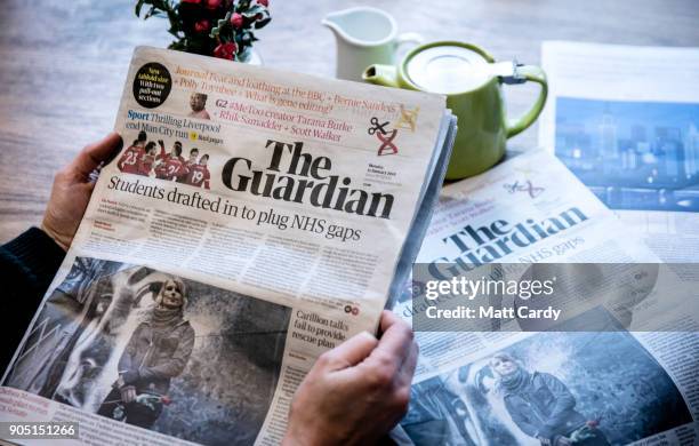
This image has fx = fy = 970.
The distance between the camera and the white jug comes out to 111.8 centimeters.
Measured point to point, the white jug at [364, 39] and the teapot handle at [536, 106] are 21.4 centimeters apart.
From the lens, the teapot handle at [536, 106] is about 105.2 centimeters away.
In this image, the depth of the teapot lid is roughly 102.5 centimeters.
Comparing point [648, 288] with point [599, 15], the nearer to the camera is point [648, 288].
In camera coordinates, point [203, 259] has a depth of 91.0 centimeters.
